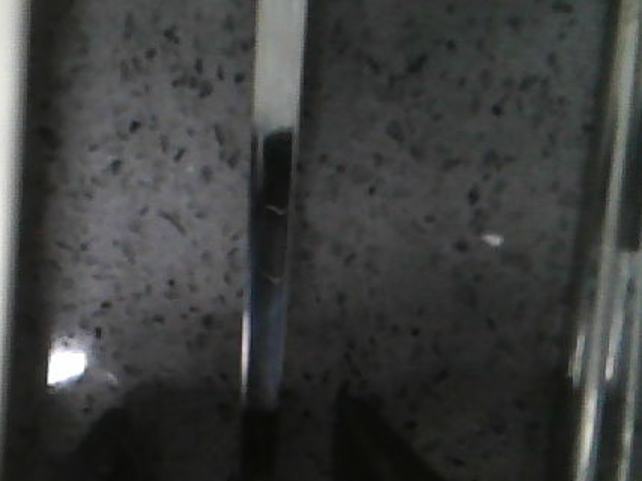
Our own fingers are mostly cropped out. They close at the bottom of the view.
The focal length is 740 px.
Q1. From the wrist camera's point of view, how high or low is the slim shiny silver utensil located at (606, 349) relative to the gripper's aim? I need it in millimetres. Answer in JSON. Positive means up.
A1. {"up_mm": 13}

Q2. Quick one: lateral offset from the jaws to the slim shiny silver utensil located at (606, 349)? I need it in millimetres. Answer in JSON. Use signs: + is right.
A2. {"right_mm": 60}

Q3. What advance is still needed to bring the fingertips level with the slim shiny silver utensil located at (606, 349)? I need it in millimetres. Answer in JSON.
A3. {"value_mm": 13}

